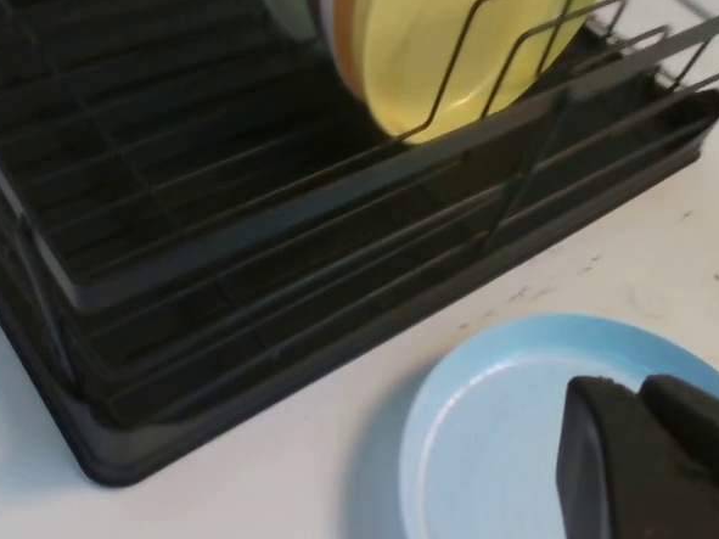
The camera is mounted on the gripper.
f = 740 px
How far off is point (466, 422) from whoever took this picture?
Approximately 35.4 cm.
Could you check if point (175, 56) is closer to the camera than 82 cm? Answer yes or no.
Yes.
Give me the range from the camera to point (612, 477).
Approximately 8.1 cm.
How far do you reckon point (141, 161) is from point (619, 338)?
Approximately 28.3 cm.
